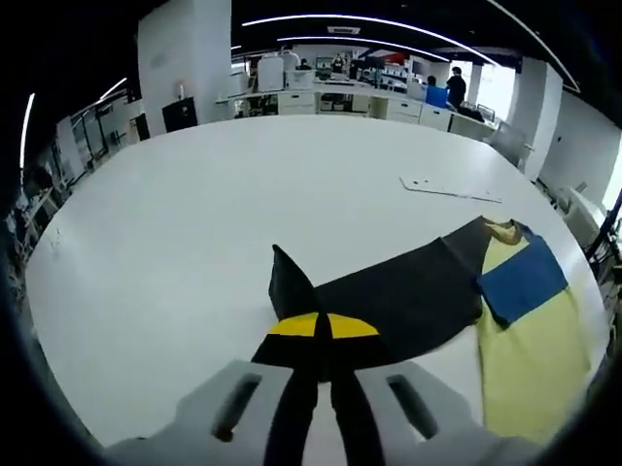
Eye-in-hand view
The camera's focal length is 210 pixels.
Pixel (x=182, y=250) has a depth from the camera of twenty-seven centimetres.
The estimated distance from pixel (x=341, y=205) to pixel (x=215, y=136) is sixty-four centimetres.
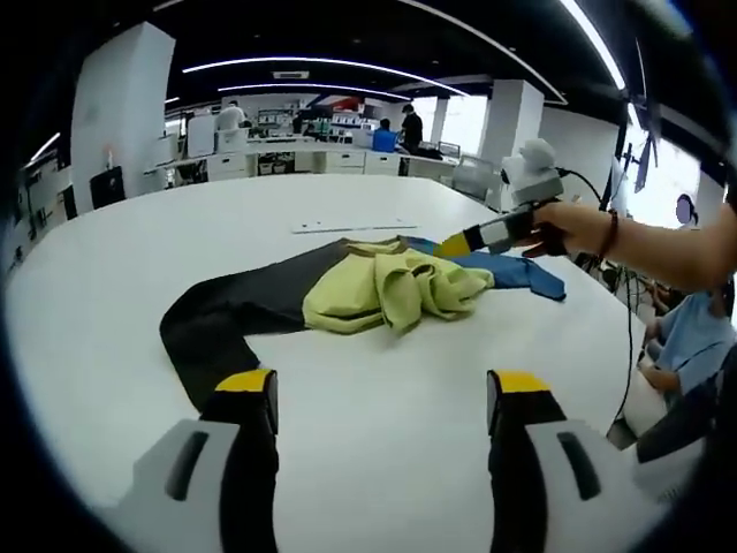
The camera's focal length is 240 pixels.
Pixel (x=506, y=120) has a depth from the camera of three hundred thirty-seven centimetres.
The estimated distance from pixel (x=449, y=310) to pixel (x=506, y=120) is four hundred seventy-one centimetres.
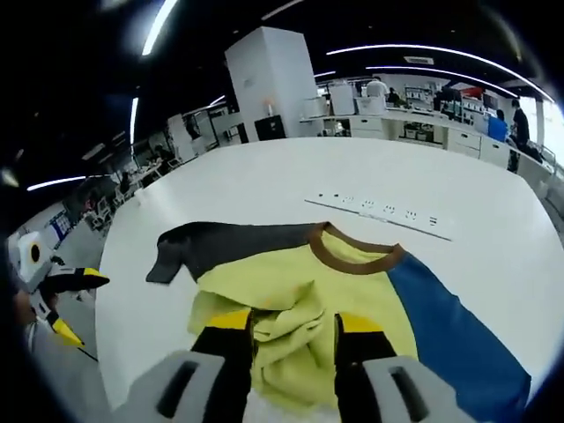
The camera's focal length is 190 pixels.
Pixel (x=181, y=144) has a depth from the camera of four hundred forty-five centimetres.
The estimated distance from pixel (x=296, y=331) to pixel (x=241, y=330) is seven centimetres.
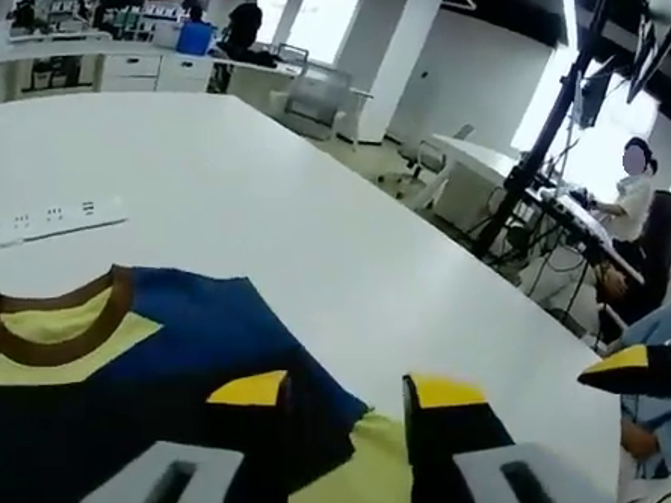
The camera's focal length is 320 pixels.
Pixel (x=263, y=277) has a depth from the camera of twenty-nine centimetres.
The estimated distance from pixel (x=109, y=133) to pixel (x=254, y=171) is twenty-eight centimetres.
